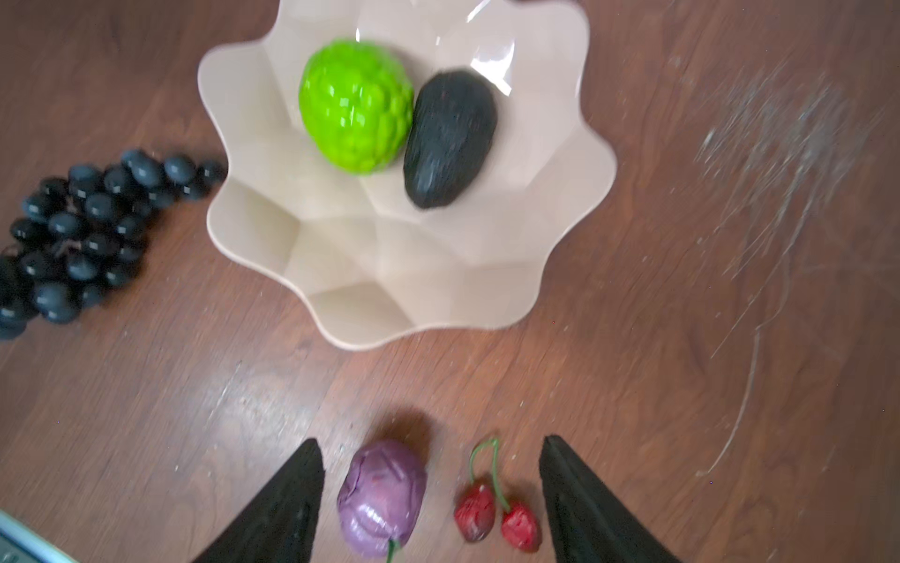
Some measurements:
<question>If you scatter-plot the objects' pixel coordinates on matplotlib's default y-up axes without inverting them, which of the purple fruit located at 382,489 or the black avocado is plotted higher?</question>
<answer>The purple fruit</answer>
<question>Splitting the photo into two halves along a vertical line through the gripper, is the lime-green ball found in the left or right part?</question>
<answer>Left</answer>
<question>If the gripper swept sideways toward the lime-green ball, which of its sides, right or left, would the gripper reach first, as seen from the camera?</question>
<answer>Right</answer>
